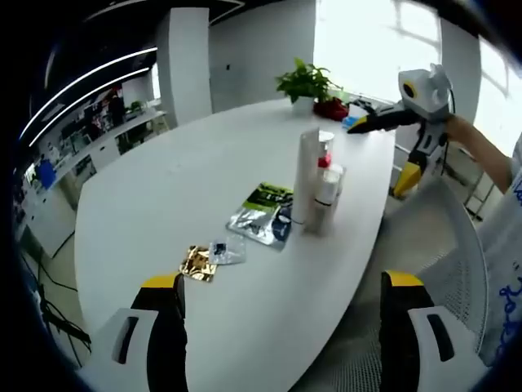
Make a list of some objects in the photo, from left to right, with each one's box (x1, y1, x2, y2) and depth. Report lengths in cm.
- gold foil packet: [179, 246, 217, 283], 25.2 cm
- clear plastic packet: [209, 234, 246, 265], 27.9 cm
- potted green plant: [276, 58, 337, 115], 80.6 cm
- white bottle: [291, 127, 320, 228], 19.9 cm
- white bottle: [307, 169, 342, 235], 25.3 cm
- dark red cloth: [314, 97, 348, 122], 91.4 cm

